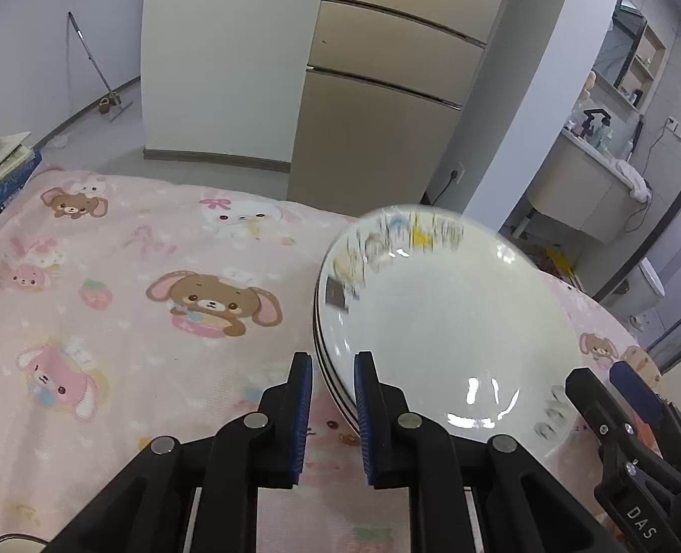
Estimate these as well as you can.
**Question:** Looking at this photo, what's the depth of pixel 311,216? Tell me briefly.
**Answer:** Along the camera's viewing axis, pixel 311,216 is 285 mm out.

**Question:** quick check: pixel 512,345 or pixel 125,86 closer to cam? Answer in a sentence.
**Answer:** Of pixel 512,345 and pixel 125,86, nearest the camera position is pixel 512,345.

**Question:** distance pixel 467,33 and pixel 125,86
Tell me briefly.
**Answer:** Going straight from pixel 467,33 to pixel 125,86 covers 3311 mm.

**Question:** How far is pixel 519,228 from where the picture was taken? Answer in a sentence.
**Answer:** As far as I can tell, pixel 519,228 is 1778 mm from the camera.

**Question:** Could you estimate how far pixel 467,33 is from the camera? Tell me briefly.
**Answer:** The distance from the camera to pixel 467,33 is 676 mm.

